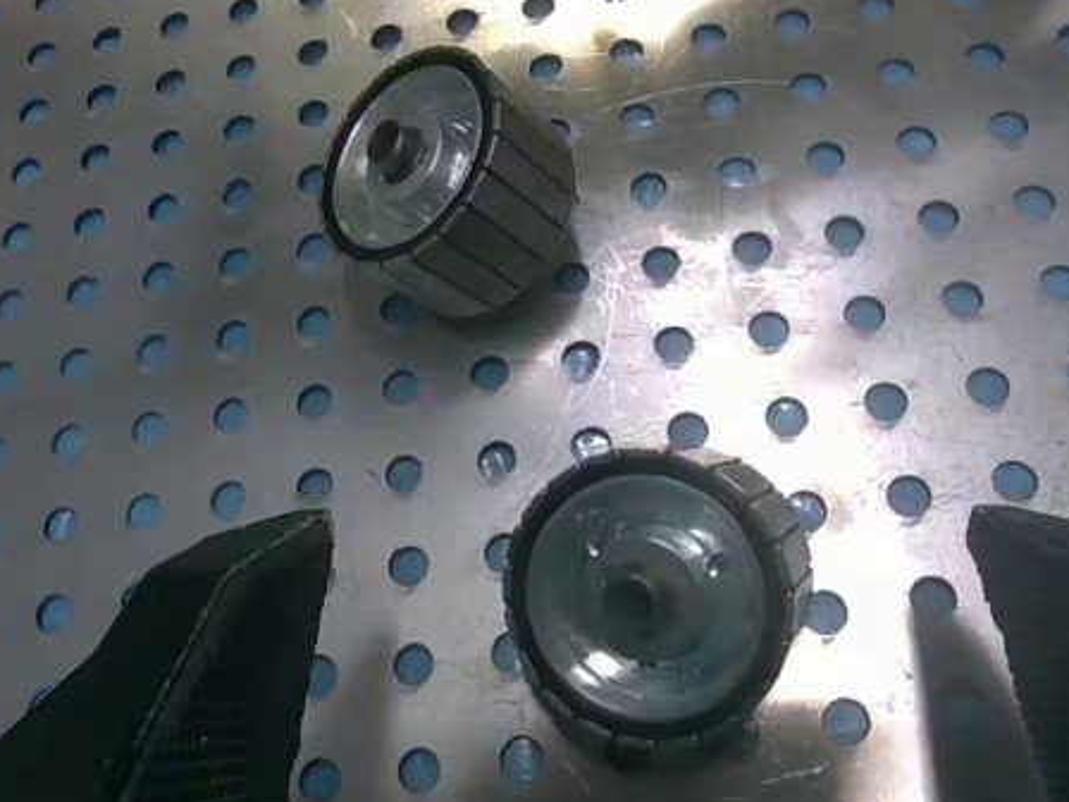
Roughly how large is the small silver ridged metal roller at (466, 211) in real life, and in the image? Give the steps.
Real span ≈ 4.0 cm
Edges: (355, 100), (536, 280)
Apparent span = √((536 - 355)² + (280 - 100)²) = 255 px
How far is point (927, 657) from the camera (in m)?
0.125
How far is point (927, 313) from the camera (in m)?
0.141
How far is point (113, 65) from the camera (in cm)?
18.6
